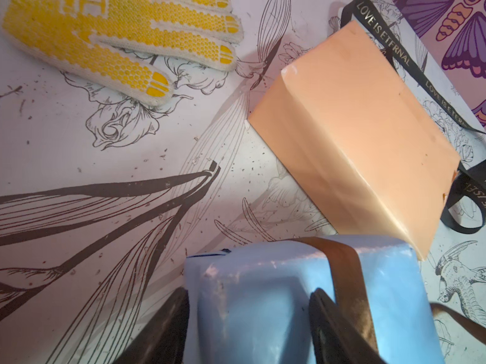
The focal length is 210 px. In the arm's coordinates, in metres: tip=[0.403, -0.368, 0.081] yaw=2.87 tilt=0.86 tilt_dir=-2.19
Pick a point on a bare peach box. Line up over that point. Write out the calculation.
Bare peach box: pixel (339, 118)
Spot straight below the gripper: (250, 300)
Gap right in the picture ≈ 0.073 m
Gap up in the picture ≈ 0.110 m
Picture right, in the arm's axes = (cos(yaw), sin(yaw)) = (cos(2.87), sin(2.87)) = (-0.963, 0.268)
Picture up, in the arm's axes = (-sin(yaw), cos(yaw)) = (-0.268, -0.963)
Move = gap right · picture right + gap up · picture up = 0.073 · (-0.963, 0.268) + 0.110 · (-0.268, -0.963) = (-0.100, -0.086) m
New position = tip + move = (0.403, -0.368) + (-0.100, -0.086) = (0.303, -0.454) m
Distance to move = √((-0.100)² + (-0.086)²) = 0.132 m
Lined up before moving (within 0.02 m)? 0.132 ≥ 0.02, so no
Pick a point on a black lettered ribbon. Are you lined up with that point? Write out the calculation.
Black lettered ribbon: pixel (471, 184)
Spot straight below the gripper: (250, 300)
Gap right in the picture ≈ 0.353 m
Gap up in the picture ≈ 0.105 m
Picture right, in the arm's axes = (cos(yaw), sin(yaw)) = (cos(2.87), sin(2.87)) = (-0.963, 0.268)
Picture up, in the arm's axes = (-sin(yaw), cos(yaw)) = (-0.268, -0.963)
Move = gap right · picture right + gap up · picture up = 0.353 · (-0.963, 0.268) + 0.105 · (-0.268, -0.963) = (-0.368, -0.007) m
New position = tip + move = (0.403, -0.368) + (-0.368, -0.007) = (0.035, -0.375) m
Distance to move = √((-0.368)² + (-0.007)²) = 0.368 m
Lined up (within 0.02 m)? 0.368 ≥ 0.02, so no
